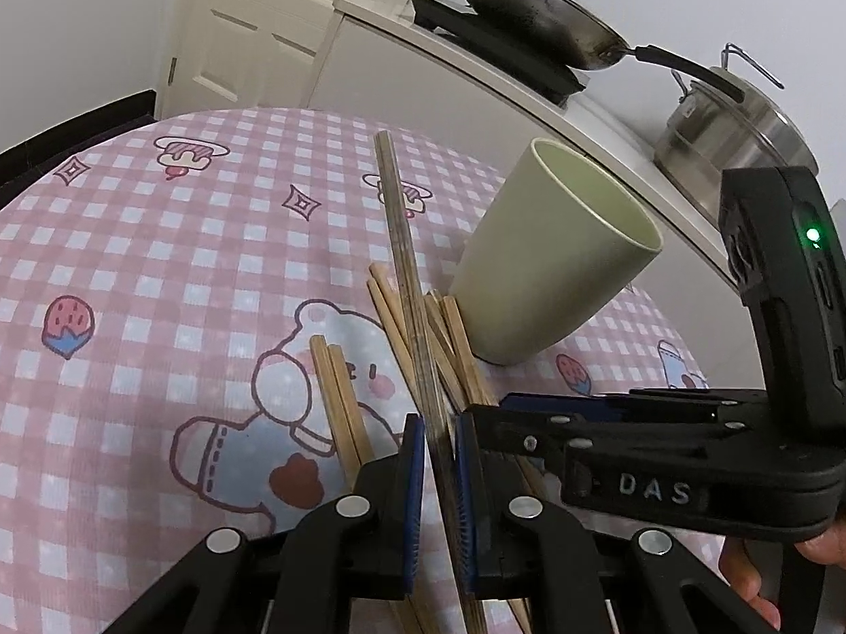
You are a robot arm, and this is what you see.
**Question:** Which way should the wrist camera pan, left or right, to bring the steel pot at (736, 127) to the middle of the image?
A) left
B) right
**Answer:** B

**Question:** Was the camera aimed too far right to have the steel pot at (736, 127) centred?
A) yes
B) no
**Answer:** B

